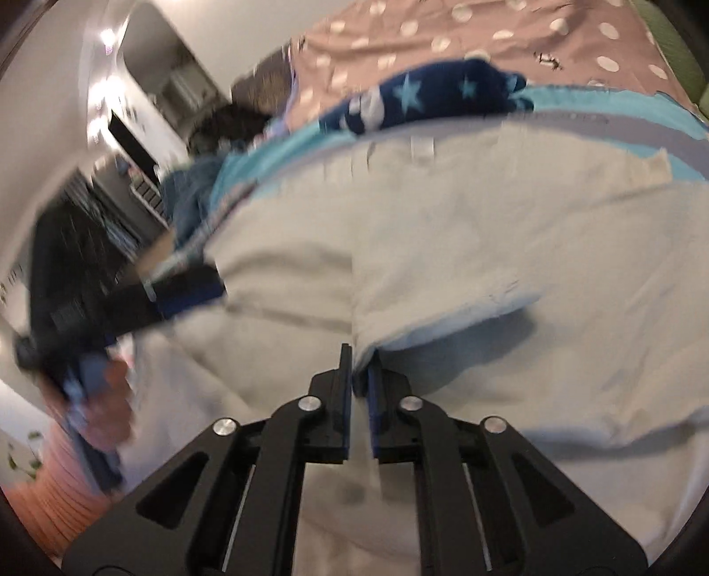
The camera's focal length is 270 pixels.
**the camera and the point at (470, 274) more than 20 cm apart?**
No.

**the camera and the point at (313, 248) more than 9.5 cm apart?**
Yes.

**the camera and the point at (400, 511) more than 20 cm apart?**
No.

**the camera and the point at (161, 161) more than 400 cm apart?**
No.

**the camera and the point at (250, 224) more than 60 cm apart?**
No.

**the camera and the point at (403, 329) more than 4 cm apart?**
Yes.

